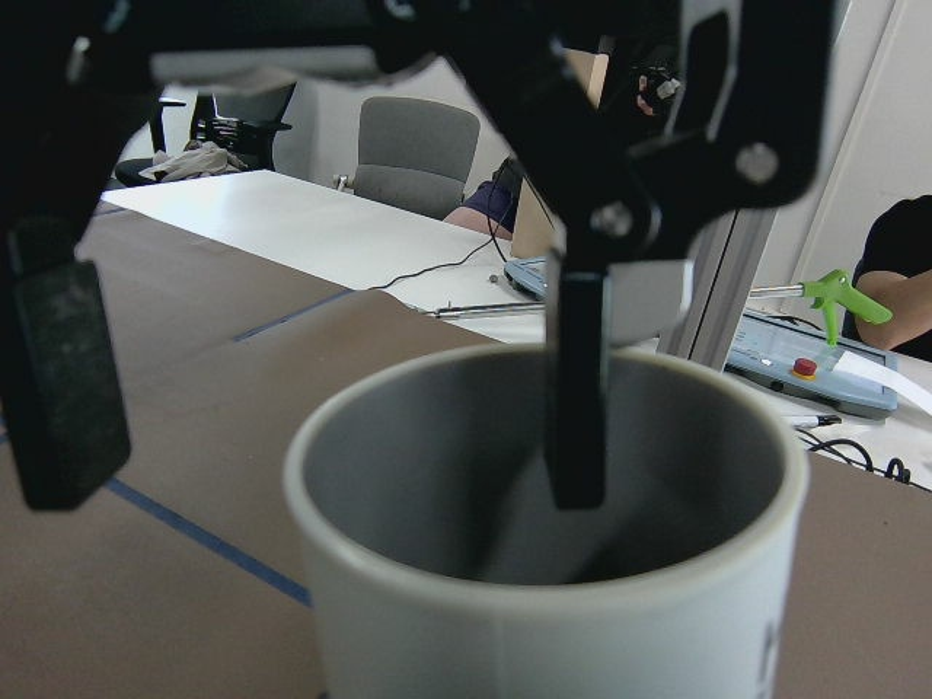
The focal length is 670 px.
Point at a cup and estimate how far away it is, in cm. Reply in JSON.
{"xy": [457, 589], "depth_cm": 8.6}
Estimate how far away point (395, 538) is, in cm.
14.4
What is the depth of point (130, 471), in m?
0.466
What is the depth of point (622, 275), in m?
0.105
